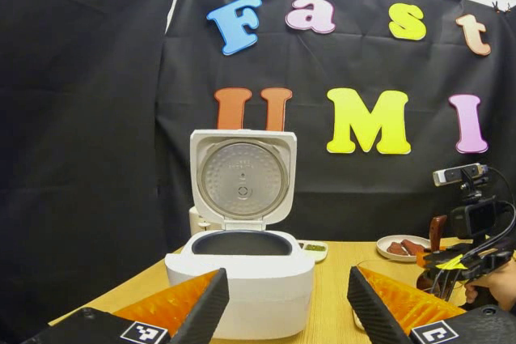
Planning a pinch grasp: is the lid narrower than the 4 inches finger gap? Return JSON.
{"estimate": false}
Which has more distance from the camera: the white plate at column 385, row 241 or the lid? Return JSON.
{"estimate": "white plate"}
